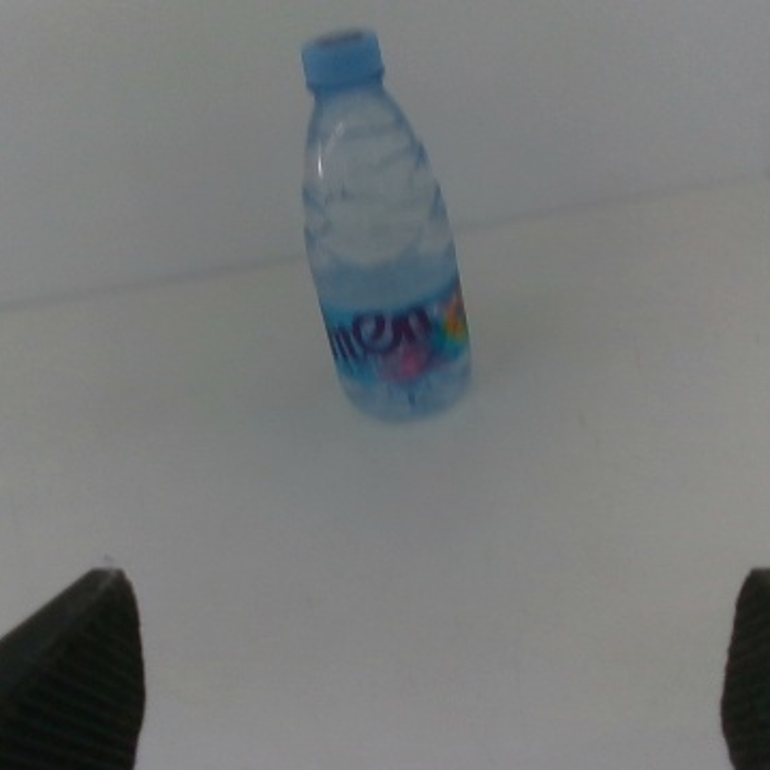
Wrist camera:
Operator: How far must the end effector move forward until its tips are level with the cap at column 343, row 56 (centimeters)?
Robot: around 30.2 cm
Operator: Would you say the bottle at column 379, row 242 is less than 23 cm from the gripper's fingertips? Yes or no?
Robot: no
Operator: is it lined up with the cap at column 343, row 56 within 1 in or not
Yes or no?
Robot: no
